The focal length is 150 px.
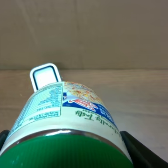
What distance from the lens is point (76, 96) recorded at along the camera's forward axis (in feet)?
0.303

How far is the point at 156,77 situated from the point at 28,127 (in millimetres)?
528

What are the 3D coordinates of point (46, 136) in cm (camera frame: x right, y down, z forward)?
(-1.6, 2.2, 6.3)

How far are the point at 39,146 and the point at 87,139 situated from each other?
0.065 feet

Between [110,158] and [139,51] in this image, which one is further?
[139,51]

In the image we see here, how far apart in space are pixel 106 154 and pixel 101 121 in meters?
0.018

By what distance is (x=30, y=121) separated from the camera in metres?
0.074

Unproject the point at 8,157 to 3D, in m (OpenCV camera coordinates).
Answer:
(-0.030, 0.030, 0.058)

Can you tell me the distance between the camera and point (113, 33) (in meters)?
0.424

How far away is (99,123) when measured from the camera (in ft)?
0.250

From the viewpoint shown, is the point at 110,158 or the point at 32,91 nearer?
the point at 110,158

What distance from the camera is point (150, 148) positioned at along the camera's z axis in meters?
0.414

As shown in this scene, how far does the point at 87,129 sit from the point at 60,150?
0.016 m

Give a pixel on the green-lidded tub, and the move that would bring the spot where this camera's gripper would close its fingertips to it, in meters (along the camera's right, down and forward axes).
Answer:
[62,107], offset (-0.002, -0.022, -0.014)

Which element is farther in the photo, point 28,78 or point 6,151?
point 28,78

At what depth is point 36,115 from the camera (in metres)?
0.077

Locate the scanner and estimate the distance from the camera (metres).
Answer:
[45,77], 0.474 metres

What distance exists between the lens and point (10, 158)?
58 mm

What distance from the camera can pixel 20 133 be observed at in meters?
0.069
